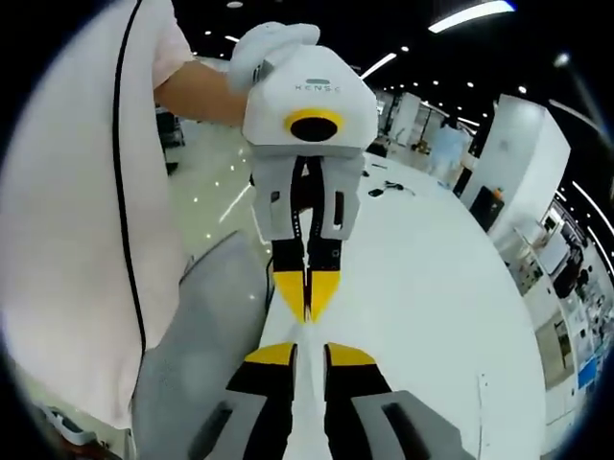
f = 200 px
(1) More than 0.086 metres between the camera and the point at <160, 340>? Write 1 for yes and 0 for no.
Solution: 1
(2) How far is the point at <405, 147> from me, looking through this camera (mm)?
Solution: 5055 millimetres
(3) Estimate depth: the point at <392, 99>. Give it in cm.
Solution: 438.9 centimetres
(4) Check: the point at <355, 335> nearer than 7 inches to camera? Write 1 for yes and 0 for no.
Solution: 0
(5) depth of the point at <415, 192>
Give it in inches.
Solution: 42.0 inches
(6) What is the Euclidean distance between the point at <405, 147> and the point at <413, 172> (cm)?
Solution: 483.6 centimetres
